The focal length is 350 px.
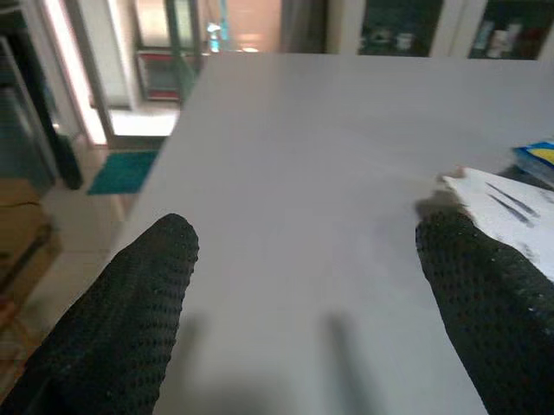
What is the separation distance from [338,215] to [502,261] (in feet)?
0.667

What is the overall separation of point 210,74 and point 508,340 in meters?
0.564

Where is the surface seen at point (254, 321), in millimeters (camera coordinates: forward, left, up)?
(198, 13, -66)

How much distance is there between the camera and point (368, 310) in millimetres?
205

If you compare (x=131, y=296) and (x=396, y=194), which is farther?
(x=396, y=194)

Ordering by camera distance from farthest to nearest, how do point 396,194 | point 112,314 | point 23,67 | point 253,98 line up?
point 23,67, point 253,98, point 396,194, point 112,314

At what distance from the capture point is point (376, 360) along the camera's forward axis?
18.0 cm

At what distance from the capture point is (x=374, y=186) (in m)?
0.306

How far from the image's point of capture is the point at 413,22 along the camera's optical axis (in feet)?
3.369

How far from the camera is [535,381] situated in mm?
58

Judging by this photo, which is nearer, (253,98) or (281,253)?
(281,253)

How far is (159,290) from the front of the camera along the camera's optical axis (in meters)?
0.075

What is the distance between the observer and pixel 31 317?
93.9 cm

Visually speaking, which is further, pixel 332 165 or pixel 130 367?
pixel 332 165

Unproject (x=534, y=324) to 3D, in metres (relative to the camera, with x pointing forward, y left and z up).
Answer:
(0.059, -0.044, -0.020)

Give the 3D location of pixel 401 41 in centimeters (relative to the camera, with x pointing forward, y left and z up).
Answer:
(106.5, -38.0, 49.8)

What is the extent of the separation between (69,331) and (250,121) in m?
0.375

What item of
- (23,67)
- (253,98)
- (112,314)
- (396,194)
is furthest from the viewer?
(23,67)

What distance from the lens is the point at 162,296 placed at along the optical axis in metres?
0.076

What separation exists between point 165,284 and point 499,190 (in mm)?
258

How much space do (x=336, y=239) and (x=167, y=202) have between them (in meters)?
0.138

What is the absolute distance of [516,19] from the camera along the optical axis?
1014 mm
